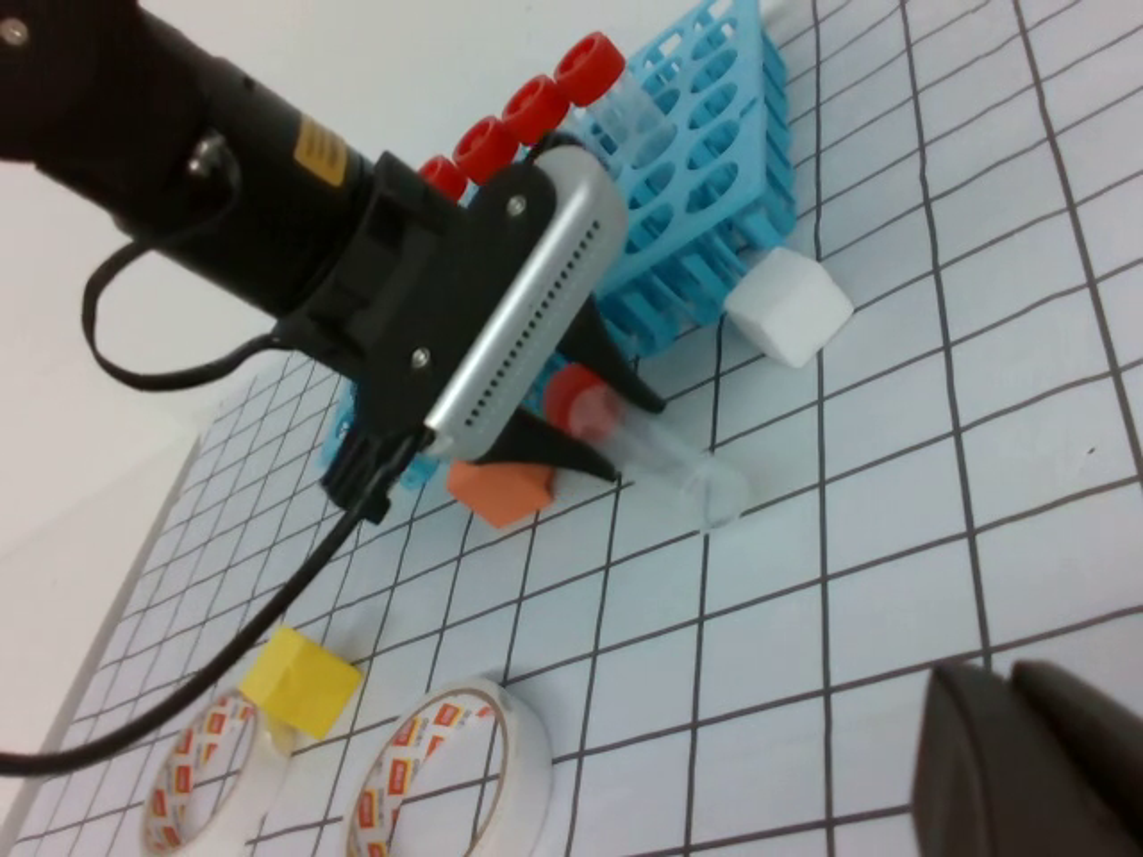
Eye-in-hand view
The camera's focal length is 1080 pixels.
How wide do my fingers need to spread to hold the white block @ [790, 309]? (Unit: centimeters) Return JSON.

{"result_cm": 4.0}

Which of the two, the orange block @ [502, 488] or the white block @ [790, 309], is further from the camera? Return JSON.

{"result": "orange block"}

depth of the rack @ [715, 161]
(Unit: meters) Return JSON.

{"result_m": 0.437}

